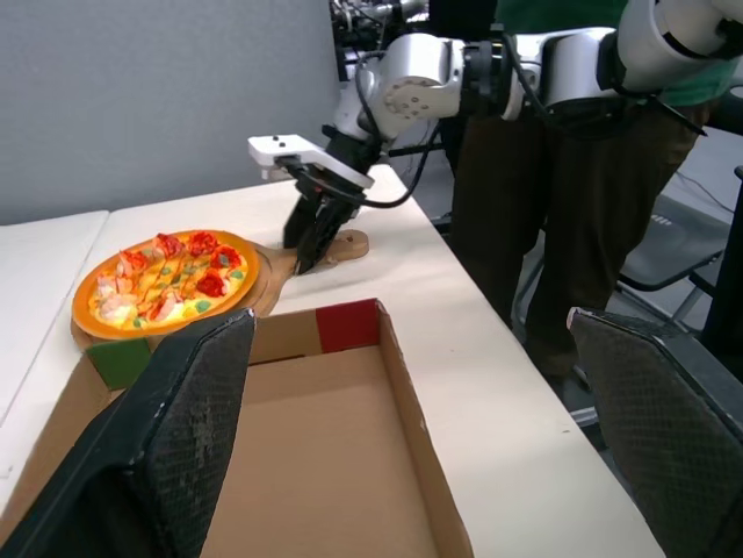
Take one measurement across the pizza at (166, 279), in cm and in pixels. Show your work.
Physical span ≈ 14.2 cm
Opposite edges: (89, 307), (242, 253)
Span in pixels = √((242 - 89)² + (307 - 253)²) = 162 px
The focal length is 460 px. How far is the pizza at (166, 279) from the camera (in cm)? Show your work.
Distance from the camera = focal length × physical span / span in pixels = 460 × 14.2 / 162 = 40.3 cm
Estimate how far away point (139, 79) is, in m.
0.604
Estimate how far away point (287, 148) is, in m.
0.383
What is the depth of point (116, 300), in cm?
40.4
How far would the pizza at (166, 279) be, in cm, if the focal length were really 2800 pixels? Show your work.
Distance from the camera = focal length × physical span / span in pixels = 2800 × 14.2 / 162 = 245.4 cm
